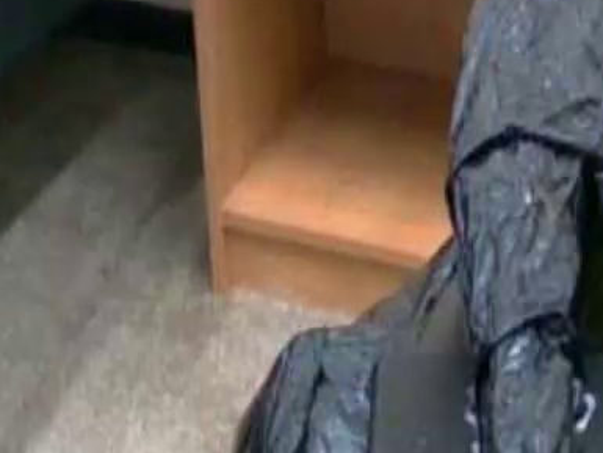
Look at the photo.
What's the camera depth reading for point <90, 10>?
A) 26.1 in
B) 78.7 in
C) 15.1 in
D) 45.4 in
D

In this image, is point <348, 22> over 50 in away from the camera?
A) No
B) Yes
A

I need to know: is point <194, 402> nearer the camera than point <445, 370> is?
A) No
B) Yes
A

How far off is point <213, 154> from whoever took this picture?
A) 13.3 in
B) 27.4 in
B

